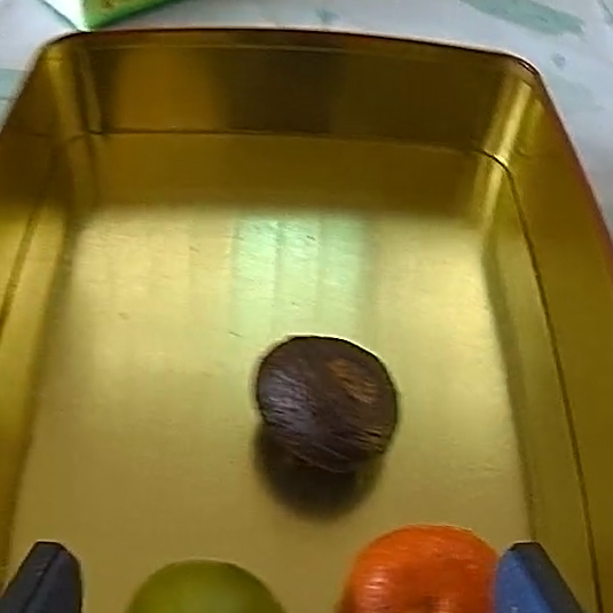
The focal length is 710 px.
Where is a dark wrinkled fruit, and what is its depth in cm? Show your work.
Pixel: (327, 399)
Opposite edges: (254, 385), (396, 420)
Size in the image = sqrt((396 - 254)**2 + (420 - 385)**2) = 146 px
Actual size ~ 3.7 cm
Depth = focal length * actual size / size in the image = 710 * 3.7 / 146 = 18.0 cm
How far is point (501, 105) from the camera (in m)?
0.24
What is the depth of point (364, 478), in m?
0.19
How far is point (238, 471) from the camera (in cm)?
18.9
